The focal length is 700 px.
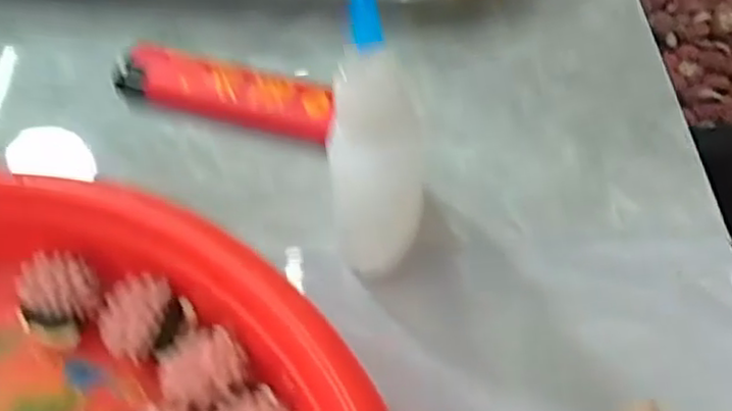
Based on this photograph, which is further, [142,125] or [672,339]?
[142,125]

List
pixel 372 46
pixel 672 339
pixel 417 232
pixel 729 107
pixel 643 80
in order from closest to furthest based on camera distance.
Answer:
pixel 372 46 → pixel 672 339 → pixel 417 232 → pixel 643 80 → pixel 729 107

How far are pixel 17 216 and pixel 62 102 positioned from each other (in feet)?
0.20

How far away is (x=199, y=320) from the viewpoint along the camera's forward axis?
174mm

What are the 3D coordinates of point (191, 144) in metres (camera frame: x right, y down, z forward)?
(-0.054, -0.019, 0.217)

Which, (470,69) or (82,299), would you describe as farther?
(470,69)

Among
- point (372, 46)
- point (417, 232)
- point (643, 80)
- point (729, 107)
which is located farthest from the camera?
point (729, 107)

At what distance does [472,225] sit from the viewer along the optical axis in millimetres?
194

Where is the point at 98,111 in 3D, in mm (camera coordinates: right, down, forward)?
(-87, -30, 227)

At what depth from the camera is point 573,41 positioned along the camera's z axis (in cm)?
23.4

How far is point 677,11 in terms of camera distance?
0.56 metres

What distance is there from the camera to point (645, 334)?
0.17 meters

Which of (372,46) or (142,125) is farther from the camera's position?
(142,125)

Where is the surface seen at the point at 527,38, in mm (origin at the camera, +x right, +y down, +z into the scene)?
(54, -56, 234)

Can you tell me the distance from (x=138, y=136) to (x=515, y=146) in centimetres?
11.7

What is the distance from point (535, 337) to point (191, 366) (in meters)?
0.09

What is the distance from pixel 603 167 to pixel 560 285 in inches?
1.58

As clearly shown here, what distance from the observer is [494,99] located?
0.725 feet

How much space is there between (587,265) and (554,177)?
28mm

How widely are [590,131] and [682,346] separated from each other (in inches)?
2.77

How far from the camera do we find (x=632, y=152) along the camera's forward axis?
0.20 metres

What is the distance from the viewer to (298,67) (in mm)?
241

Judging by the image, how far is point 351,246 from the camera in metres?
0.19
